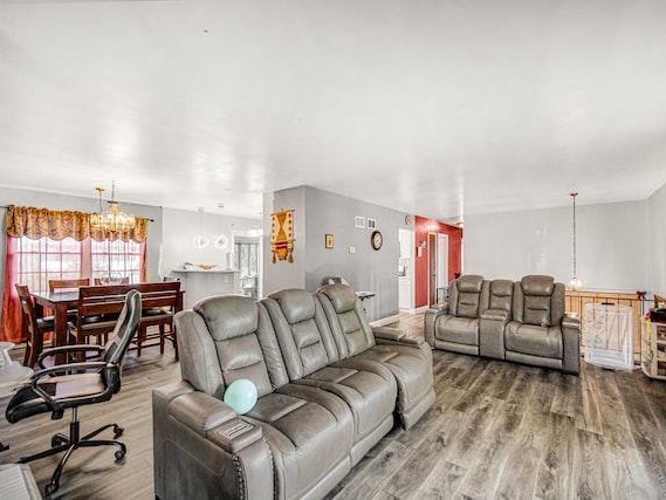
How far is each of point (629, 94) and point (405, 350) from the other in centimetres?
255

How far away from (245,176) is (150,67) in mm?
2461

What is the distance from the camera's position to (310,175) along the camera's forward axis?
4226 millimetres

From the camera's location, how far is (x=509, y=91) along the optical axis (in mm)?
2055

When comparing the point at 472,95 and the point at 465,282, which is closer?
the point at 472,95

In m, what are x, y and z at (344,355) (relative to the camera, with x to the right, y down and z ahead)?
(0.11, 0.96, 2.82)

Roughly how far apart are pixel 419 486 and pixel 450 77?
256cm

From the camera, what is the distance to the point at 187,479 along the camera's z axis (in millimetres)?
1586

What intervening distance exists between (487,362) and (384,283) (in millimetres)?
2795

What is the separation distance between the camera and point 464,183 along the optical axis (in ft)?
15.0

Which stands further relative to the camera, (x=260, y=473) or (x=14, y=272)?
(x=14, y=272)

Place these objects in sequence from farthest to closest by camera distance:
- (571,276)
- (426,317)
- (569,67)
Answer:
(571,276) > (426,317) > (569,67)

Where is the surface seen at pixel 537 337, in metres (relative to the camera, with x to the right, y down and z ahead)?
(2.65, 1.13, 3.88)

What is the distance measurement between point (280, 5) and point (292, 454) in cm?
211

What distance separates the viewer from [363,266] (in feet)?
19.8

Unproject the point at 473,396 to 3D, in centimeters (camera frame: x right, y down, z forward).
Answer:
(146, 151, 314)

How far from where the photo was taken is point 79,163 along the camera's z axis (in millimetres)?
3819

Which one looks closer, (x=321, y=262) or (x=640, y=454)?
(x=640, y=454)

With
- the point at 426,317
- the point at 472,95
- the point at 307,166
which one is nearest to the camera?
the point at 472,95

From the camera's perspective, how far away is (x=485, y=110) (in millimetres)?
2330

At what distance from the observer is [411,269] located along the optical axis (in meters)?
7.79

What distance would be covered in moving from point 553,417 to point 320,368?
2.13m

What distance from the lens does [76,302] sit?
3747 mm
